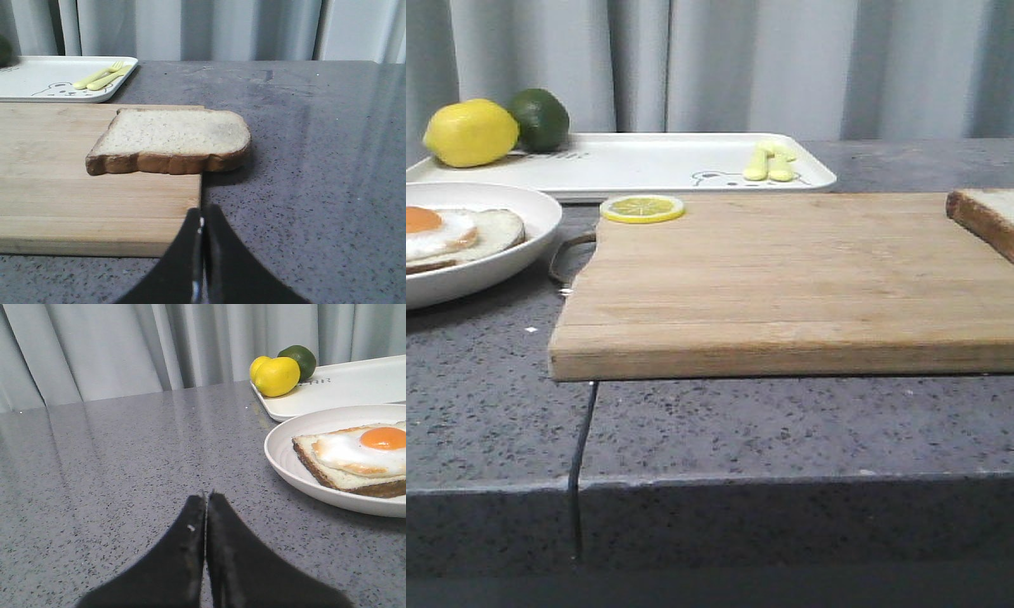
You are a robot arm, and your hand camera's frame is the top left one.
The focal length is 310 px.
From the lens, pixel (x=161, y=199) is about 230mm away.
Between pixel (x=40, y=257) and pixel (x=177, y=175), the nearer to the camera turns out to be pixel (x=40, y=257).
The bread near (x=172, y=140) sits 279mm from the camera.
